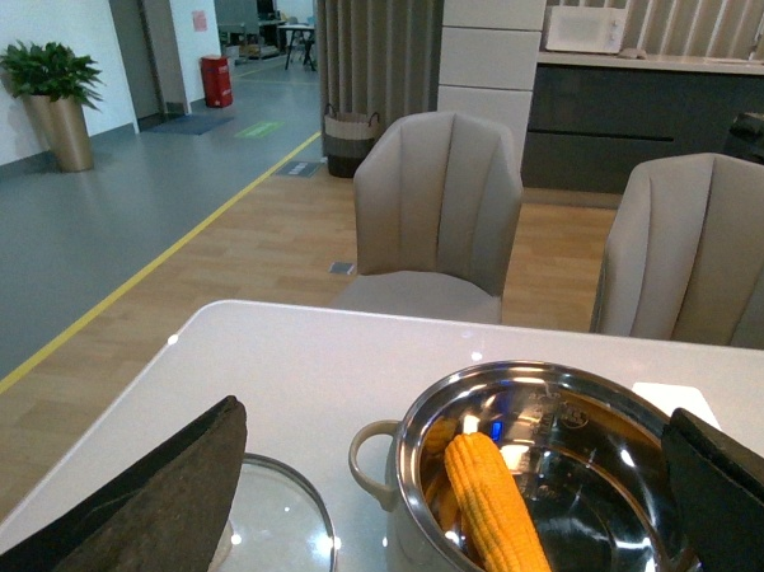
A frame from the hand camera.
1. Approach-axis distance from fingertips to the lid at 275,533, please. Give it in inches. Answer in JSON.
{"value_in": 9}
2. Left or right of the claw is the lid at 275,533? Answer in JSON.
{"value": "left"}
